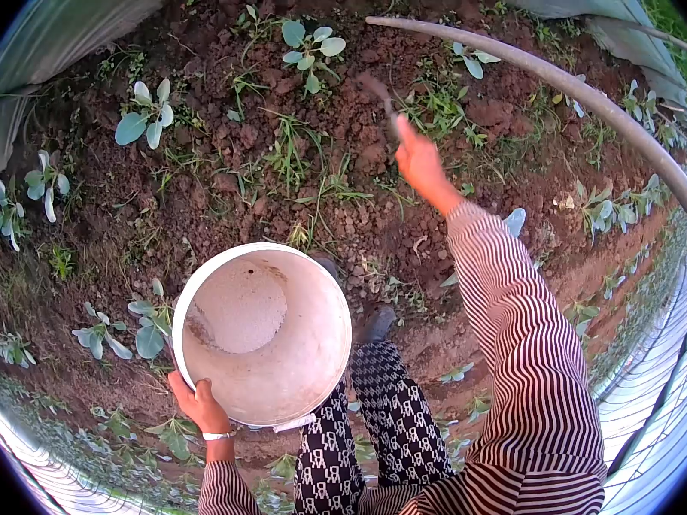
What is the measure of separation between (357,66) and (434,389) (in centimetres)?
147.7

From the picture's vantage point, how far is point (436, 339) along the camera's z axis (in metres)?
1.00

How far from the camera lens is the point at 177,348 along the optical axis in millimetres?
301

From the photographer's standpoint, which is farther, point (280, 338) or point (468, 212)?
point (280, 338)

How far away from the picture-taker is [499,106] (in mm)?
571

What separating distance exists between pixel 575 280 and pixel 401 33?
1.43 metres

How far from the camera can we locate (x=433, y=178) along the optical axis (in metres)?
0.40

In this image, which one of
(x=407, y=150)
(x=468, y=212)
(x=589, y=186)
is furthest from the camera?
(x=589, y=186)

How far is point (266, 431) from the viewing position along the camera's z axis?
117.6 cm

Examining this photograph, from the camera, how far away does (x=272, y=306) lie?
0.65 m

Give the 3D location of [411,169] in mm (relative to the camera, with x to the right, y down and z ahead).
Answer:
(112, -146, 410)

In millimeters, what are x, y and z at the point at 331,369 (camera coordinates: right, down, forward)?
(-23, 215, 472)

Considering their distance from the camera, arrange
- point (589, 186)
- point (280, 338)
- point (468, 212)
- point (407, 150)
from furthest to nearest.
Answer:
point (589, 186), point (280, 338), point (407, 150), point (468, 212)

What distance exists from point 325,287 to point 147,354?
0.60 m

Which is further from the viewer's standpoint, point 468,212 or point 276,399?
point 276,399

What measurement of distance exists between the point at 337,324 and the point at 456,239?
0.879 feet

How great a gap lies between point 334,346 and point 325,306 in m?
0.08

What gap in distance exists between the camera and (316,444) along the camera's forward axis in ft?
1.15

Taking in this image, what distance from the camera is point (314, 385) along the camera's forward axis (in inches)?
18.23

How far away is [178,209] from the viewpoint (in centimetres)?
61.6

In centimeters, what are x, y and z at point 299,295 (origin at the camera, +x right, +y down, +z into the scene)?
(-9.8, 8.6, 58.3)

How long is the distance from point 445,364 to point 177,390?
105.4cm
